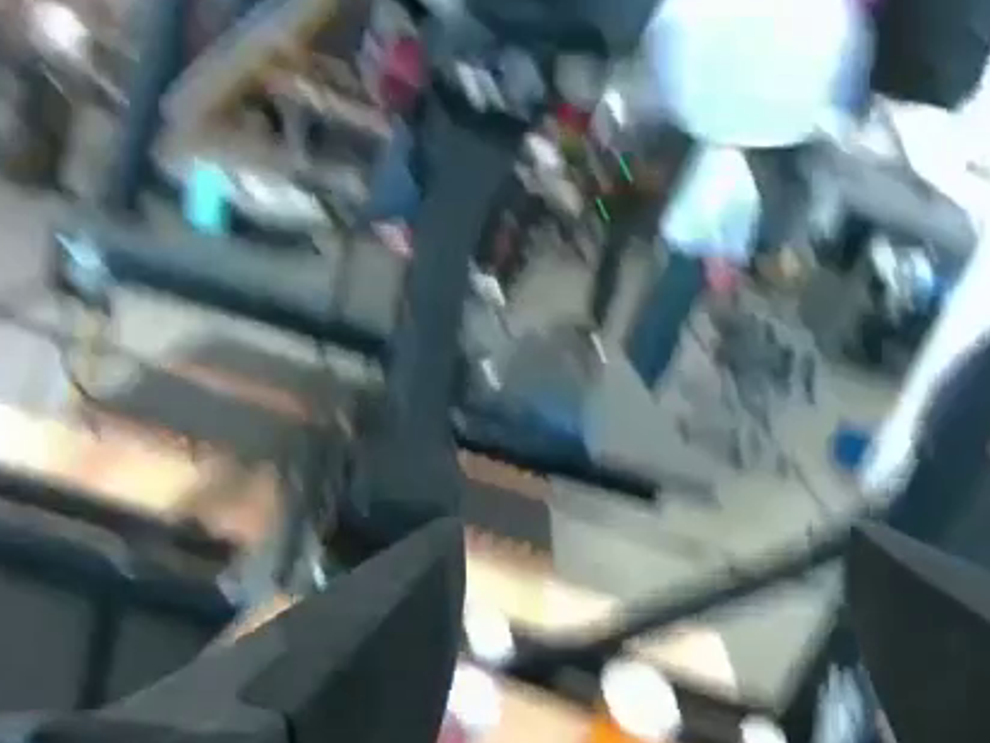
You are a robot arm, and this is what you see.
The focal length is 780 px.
remaining stroke from the jaw tips to the white cap at column 637, row 688: 28.4 centimeters
the white cap at column 637, row 688 vertical displacement from end effector boresight, wrist camera: Down 25.4 centimeters
